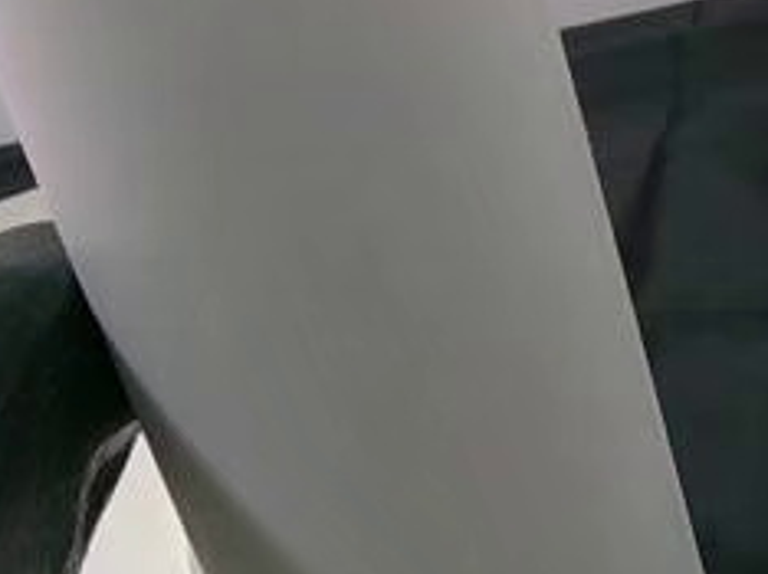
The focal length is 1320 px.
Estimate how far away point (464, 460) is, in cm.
7.8
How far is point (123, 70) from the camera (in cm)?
7.2
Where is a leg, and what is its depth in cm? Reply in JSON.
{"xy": [297, 54], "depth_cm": 7.0}
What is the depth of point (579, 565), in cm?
8.2
